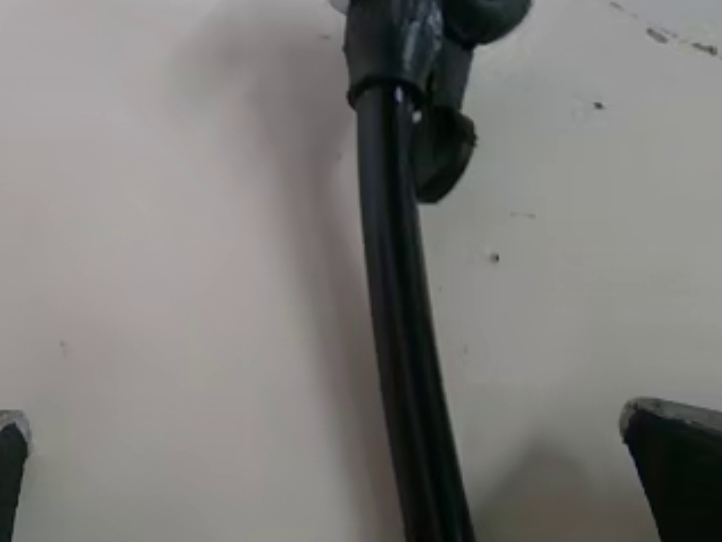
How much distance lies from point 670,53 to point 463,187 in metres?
0.057

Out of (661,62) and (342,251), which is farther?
(661,62)

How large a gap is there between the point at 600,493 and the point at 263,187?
6.0 cm

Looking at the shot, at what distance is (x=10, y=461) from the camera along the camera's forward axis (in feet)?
0.299

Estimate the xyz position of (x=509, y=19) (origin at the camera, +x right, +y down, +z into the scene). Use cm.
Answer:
(1.9, -3.3, 12.3)

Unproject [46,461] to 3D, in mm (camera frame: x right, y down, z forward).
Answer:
(-36, 22, 98)

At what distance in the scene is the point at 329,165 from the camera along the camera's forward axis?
0.437 feet

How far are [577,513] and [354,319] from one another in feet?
0.114

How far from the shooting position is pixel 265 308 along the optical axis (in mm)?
113

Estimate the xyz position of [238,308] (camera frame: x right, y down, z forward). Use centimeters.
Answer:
(-1.5, 0.5, 11.3)

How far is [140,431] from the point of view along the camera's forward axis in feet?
0.337

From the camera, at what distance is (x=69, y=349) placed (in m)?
0.107

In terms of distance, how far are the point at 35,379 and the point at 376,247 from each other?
0.144 ft

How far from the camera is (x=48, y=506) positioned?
3.75 inches

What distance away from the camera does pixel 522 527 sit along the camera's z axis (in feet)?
0.338

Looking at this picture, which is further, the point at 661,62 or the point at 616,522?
the point at 661,62

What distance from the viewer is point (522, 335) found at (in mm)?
117

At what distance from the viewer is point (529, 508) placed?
105 millimetres

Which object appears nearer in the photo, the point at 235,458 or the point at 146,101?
the point at 235,458

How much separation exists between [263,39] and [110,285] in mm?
53

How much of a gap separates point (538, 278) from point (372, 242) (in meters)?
0.027
